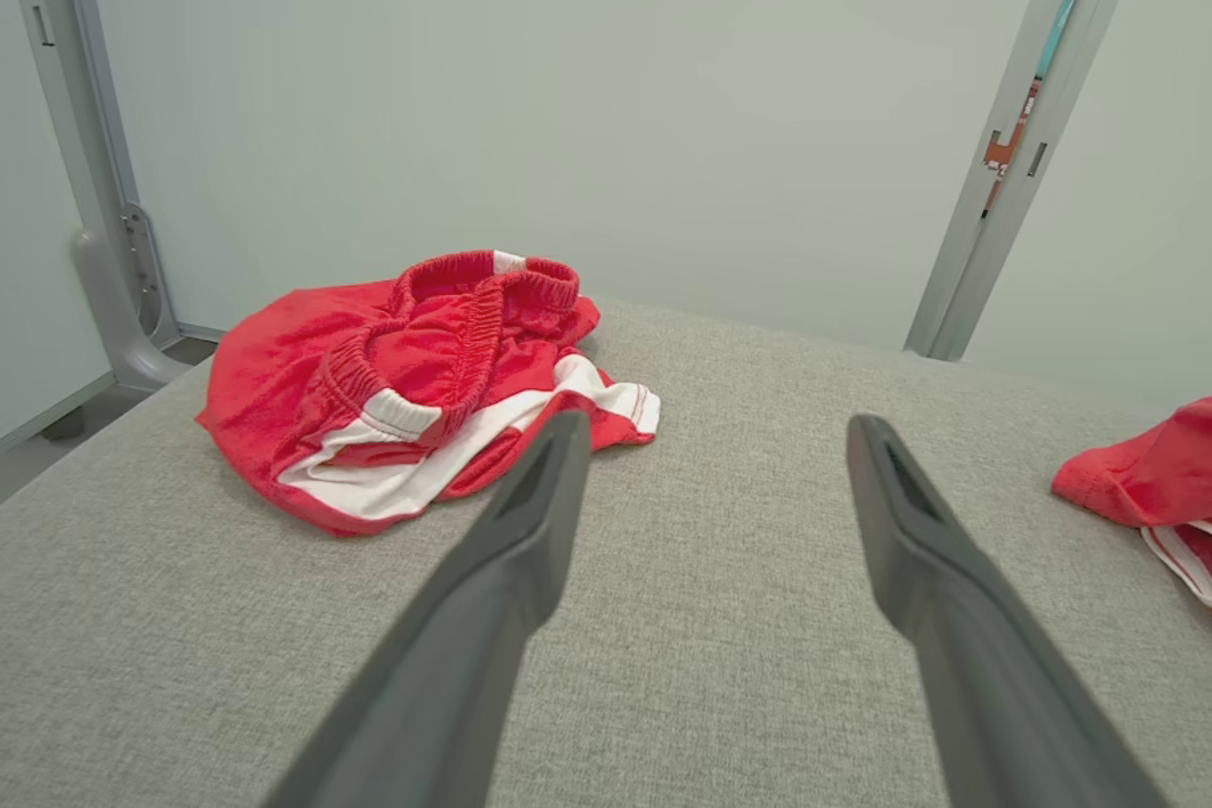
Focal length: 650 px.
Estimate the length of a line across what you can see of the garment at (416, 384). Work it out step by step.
Physical size ≈ 18.2 cm
Opposite edges: (221, 450), (596, 324)
Size in pixels = √((596 - 221)² + (450 - 324)²) = 396 px
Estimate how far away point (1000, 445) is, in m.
0.369
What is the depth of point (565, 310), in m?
0.338
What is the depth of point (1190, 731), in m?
0.228
